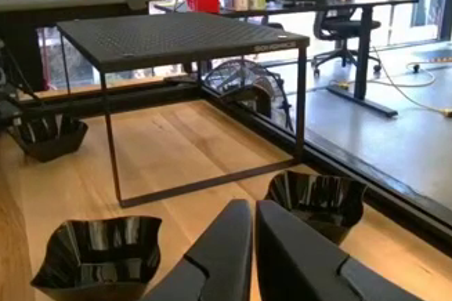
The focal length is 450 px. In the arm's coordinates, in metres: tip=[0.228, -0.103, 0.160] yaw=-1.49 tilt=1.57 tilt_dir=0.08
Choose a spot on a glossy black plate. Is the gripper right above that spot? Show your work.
Glossy black plate: at (100, 265)
Where the gripper would land: below the image
Error right in the image: about -0.110 m
Error up in the image: about 0.204 m
Image right, in the arm's axes = (cos(yaw), sin(yaw)) = (cos(-1.49), sin(-1.49)) = (0.081, -0.997)
Image up, in the arm's axes = (-sin(yaw), cos(yaw)) = (0.997, 0.081)
Move = error right * image right + error up * image up = -0.110 * (0.081, -0.997) + 0.204 * (0.997, 0.081) = (0.194, 0.126) m
Target = tip + move = (0.228, -0.103) + (0.194, 0.126) = (0.422, 0.023) m
Distance to move = sqrt(0.194^2 + 0.126^2) = 0.231 m
Lined up (within 0.02 m)? 0.231 >= 0.02, so no
